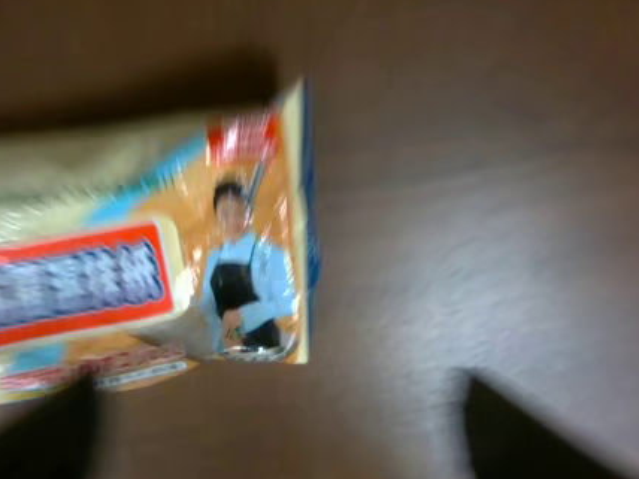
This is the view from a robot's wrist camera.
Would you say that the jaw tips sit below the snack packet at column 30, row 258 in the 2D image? yes
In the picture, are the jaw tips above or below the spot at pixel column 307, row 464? above
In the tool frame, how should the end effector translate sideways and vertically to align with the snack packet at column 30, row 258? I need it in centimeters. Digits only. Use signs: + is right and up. -10.4, -3.0
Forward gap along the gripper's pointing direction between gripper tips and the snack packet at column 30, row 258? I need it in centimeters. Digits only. 10.2
